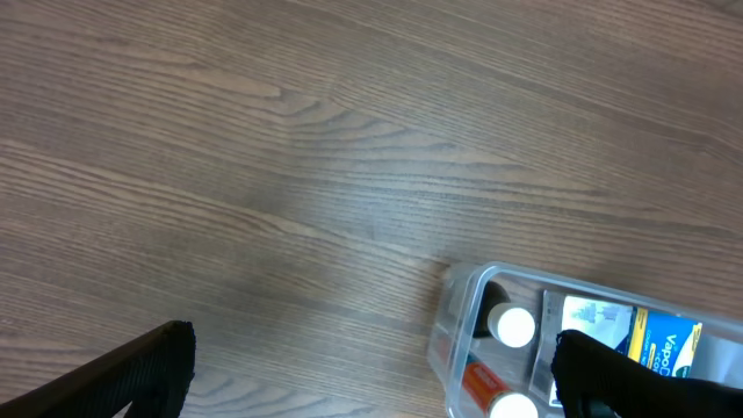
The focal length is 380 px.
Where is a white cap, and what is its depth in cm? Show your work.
Pixel: (512, 325)
Opposite edges: (497, 338), (525, 310)
Apparent size = √((525 - 497)² + (338 - 310)²) = 40 px
Physical size ≈ 2.9 cm
Depth = focal length · physical size / apparent size = 380 · 2.9 / 40 = 27.6 cm
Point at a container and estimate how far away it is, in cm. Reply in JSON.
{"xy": [517, 365], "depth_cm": 40.4}
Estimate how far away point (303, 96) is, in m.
0.374
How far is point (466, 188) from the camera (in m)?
0.398
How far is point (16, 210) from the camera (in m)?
0.333
